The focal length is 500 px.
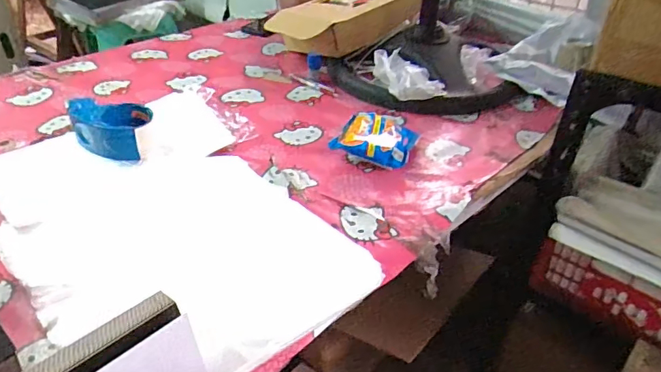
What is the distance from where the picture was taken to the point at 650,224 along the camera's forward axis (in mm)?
758

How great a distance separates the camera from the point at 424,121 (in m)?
0.89

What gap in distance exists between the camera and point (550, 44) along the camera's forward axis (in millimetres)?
1077

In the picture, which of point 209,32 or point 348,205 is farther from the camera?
point 209,32

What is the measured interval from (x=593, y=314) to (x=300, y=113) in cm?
61.2

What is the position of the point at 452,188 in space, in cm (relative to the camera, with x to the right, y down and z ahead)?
(17.4, 0.3, 71.7)

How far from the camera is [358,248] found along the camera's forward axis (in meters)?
0.59

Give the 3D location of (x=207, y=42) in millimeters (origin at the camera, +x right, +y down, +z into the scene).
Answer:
(-292, -342, 1191)

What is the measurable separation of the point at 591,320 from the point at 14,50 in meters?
2.11

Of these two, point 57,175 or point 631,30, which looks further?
point 57,175

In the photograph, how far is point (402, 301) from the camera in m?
1.08

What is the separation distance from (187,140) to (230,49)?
0.44 metres

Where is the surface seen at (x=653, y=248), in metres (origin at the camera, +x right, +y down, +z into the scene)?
(0.488, 0.095, 0.757)

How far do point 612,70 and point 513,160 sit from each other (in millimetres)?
185

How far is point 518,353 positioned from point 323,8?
0.81 meters

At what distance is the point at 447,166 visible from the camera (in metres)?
0.77

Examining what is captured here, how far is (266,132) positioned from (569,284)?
22.51 inches

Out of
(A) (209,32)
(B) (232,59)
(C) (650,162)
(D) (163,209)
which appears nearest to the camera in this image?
(D) (163,209)

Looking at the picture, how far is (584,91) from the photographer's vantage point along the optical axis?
2.193 feet

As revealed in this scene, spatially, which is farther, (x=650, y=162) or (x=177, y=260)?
(x=650, y=162)

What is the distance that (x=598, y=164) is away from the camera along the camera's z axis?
2.719 feet

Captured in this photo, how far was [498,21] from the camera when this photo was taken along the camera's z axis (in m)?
1.19

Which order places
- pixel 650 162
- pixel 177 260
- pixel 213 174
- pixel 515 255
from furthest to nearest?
pixel 515 255 → pixel 650 162 → pixel 213 174 → pixel 177 260
